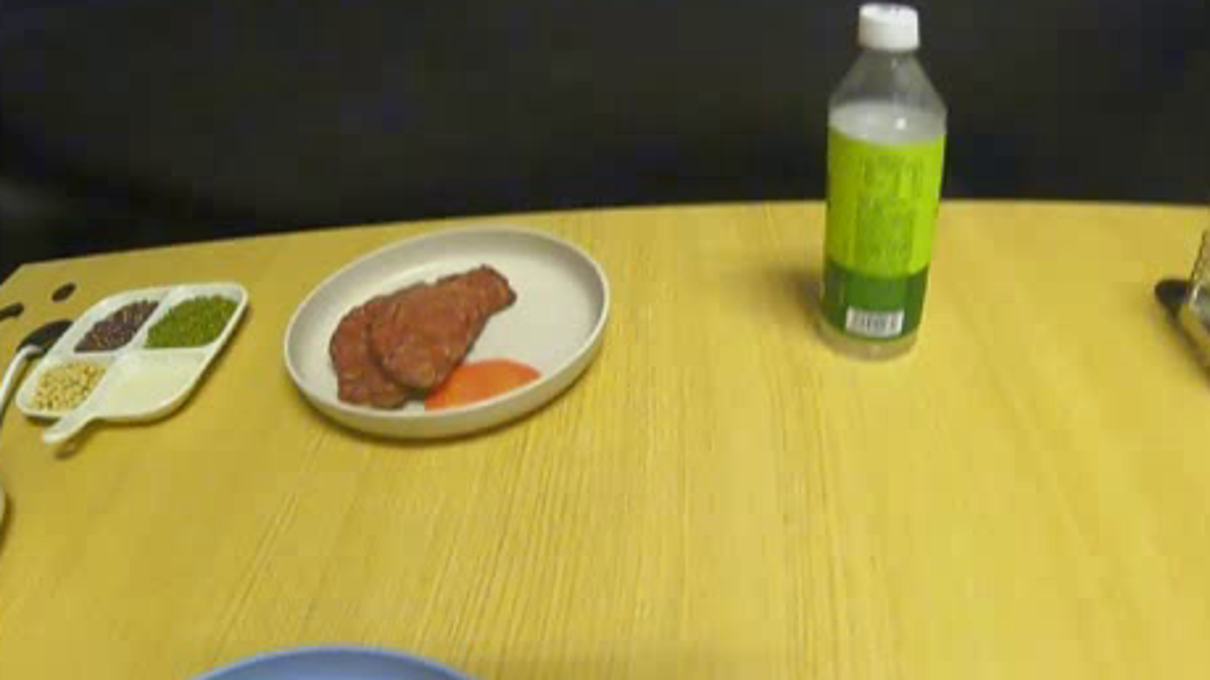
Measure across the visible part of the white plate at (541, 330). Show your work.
Real size ~ 20.5 cm
Opposite edges: (286, 366), (606, 301)
Size in pixels = sqrt((606 - 286)**2 + (366 - 301)**2) = 327 px
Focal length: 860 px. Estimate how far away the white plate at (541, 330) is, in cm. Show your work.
Distance from the camera = focal length * real size / size in pixels = 860 * 20.5 / 327 = 53.9 cm
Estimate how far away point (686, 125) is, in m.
0.64
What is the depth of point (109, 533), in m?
0.45
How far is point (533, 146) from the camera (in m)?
0.67
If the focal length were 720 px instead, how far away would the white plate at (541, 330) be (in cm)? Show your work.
Distance from the camera = focal length * real size / size in pixels = 720 * 20.5 / 327 = 45.1 cm
